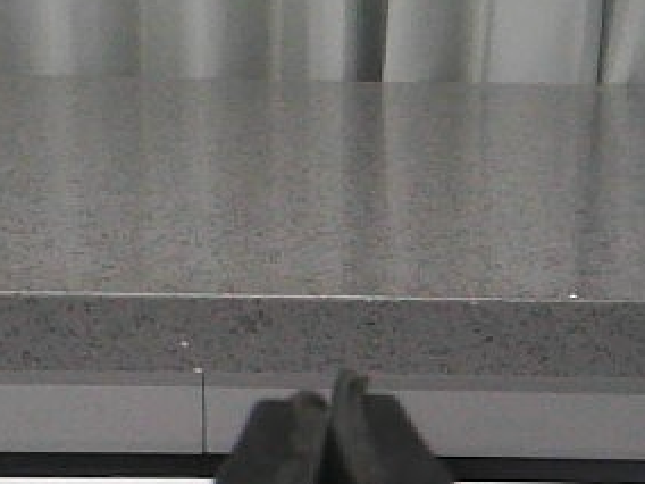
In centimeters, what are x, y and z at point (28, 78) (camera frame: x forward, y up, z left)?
(114.3, 16.8, 30.2)

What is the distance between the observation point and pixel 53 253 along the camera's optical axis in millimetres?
583

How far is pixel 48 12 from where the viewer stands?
1.126m

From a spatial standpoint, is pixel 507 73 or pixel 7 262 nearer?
pixel 7 262

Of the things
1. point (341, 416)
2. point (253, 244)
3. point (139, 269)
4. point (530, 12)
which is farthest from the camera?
point (530, 12)

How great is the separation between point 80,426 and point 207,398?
66mm

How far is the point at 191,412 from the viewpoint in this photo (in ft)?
1.814

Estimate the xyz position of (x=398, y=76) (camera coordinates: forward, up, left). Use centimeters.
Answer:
(113.6, 17.0, -7.8)

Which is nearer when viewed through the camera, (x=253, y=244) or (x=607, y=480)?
(x=607, y=480)

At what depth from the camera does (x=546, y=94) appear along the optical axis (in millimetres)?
1070

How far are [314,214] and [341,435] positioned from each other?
546 millimetres

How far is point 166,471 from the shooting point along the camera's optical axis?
56.1 centimetres

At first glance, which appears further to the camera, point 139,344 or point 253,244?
point 253,244

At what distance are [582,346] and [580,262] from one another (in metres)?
0.062

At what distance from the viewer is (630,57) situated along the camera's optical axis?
3.688 ft

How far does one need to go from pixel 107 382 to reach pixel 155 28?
68.3 centimetres

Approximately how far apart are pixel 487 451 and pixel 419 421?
0.038 metres

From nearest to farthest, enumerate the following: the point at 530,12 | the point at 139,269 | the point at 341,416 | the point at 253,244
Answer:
the point at 341,416 → the point at 139,269 → the point at 253,244 → the point at 530,12

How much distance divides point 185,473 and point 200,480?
1.3 centimetres

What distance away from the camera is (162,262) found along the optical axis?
56.8 centimetres

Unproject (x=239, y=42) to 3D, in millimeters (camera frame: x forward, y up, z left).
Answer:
(1149, 207, 86)

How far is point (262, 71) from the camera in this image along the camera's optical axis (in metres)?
1.178

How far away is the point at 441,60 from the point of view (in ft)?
3.779
